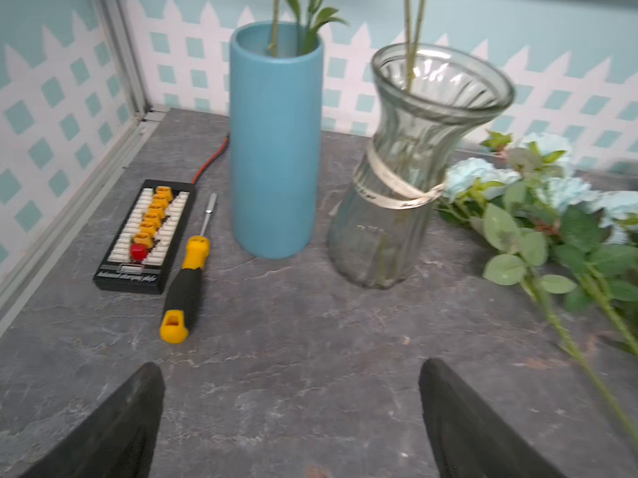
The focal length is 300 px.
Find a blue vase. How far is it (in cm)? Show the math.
Position in the image: (274, 143)
Edges: (230, 138), (321, 141)
Size in the image = √((321 − 230)² + (141 − 138)²) = 91 px
Actual size ≈ 8.0 cm
Distance = focal length × actual size / size in the image = 300 × 8.0 / 91 = 26.4 cm
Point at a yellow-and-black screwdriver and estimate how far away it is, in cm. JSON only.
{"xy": [184, 284], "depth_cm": 29.6}
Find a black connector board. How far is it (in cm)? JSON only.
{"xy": [143, 236], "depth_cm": 33.2}
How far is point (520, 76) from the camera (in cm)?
47.7
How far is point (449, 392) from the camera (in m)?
0.079
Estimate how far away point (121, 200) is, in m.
0.395
